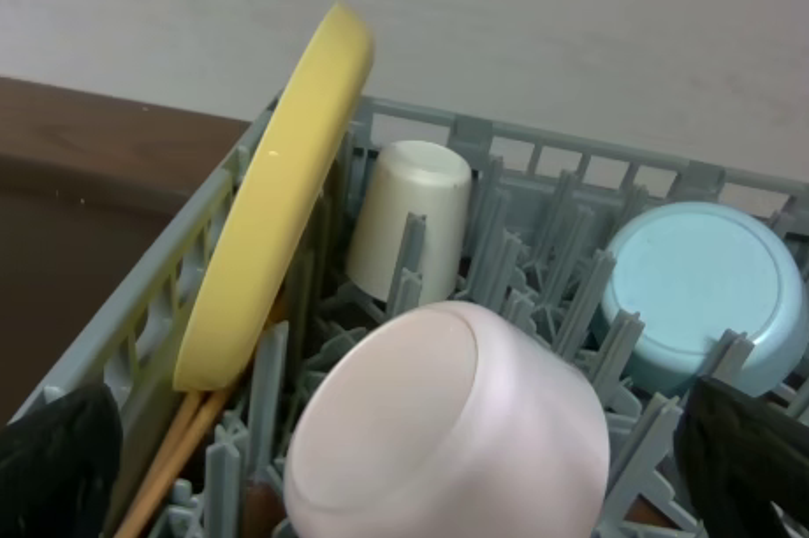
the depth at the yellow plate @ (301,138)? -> It's about 7.1 in away.
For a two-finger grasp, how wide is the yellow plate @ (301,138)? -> About 0.9 in, judging by the image.
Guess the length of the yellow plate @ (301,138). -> 5.9 in, roughly.
